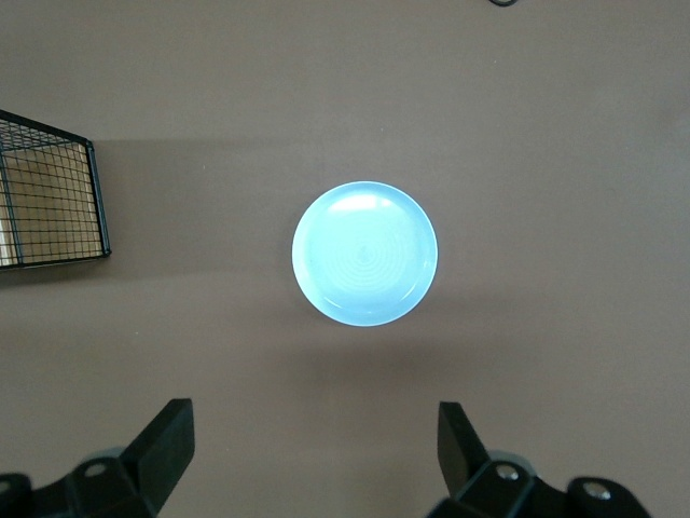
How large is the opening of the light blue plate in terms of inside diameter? ~17.2 centimetres
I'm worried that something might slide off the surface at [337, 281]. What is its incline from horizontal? ~3 degrees
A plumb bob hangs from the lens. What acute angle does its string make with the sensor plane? ~84 degrees
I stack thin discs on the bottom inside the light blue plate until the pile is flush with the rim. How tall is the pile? ~1.3 centimetres
